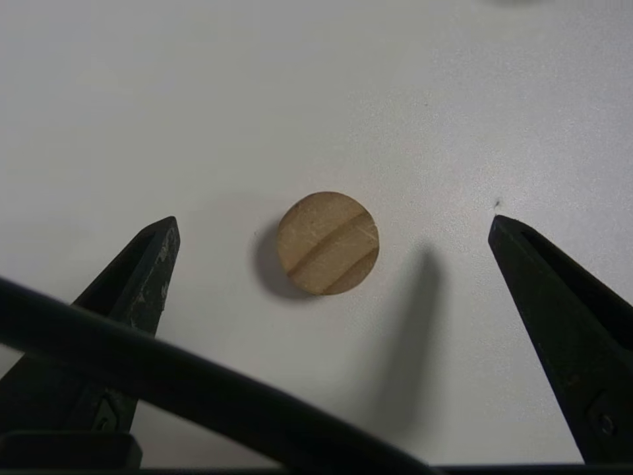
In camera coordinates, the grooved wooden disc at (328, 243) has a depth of 129 millimeters.
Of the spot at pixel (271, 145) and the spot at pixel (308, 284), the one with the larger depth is the spot at pixel (271, 145).
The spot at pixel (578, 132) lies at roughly 159 millimeters from the camera.
